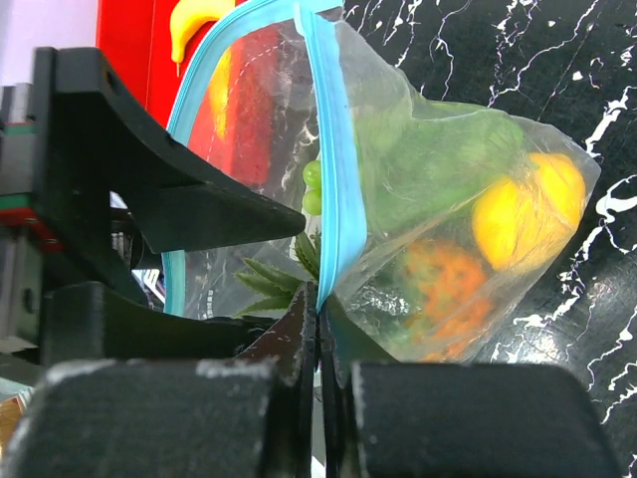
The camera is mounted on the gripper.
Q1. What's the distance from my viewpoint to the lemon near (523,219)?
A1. 10.7 inches

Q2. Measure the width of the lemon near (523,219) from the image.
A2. 3.7 inches

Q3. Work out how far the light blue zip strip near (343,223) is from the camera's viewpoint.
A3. 4.8 inches

